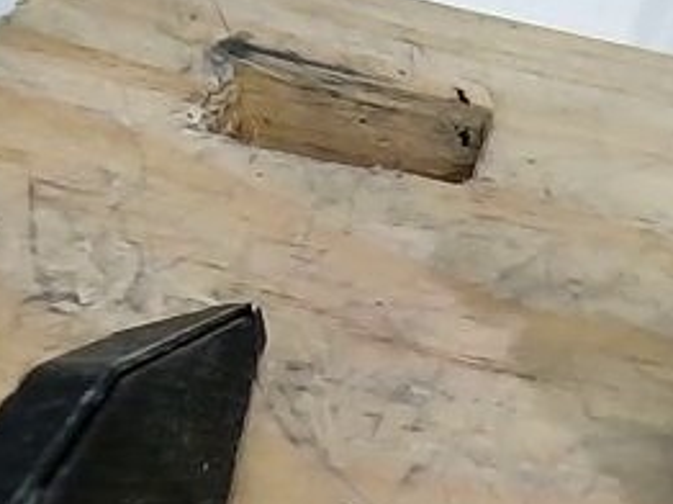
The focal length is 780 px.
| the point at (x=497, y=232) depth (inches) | 4.4 |
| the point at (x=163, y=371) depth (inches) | 3.2 |
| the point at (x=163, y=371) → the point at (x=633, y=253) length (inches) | 2.6 |
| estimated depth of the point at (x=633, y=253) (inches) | 4.2 |
